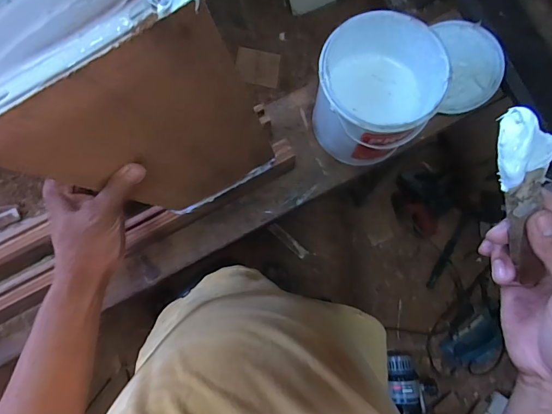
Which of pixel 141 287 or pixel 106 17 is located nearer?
pixel 106 17

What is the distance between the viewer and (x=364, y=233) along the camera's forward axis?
138.3 centimetres

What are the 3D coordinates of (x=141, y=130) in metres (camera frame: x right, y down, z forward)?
(-0.109, -0.061, 0.298)

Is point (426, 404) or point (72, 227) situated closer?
point (72, 227)

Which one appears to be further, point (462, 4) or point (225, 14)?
point (225, 14)

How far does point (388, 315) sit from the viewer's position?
1.37 metres

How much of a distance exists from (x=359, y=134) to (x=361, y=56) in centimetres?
16.1

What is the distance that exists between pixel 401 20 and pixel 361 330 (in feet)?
1.52

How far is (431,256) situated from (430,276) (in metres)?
0.07

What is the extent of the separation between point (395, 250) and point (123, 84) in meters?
1.28

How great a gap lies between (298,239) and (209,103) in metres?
1.12

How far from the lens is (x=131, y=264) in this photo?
2.273 ft

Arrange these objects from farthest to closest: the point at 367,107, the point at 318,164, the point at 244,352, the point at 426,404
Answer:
the point at 426,404 → the point at 318,164 → the point at 367,107 → the point at 244,352

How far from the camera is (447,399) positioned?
1.27 metres

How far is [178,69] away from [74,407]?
0.33 metres

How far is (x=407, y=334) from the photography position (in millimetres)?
1368

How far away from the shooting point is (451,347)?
1.28 meters

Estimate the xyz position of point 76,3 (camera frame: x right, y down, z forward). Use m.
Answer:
(-0.095, -0.097, 0.176)

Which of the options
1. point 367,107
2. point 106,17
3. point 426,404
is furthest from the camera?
point 426,404

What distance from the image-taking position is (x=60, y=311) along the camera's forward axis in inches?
13.60

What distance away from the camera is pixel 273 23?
1.36 metres

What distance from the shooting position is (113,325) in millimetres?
1224

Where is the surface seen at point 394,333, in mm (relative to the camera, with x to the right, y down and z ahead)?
(436, 467, 1390)
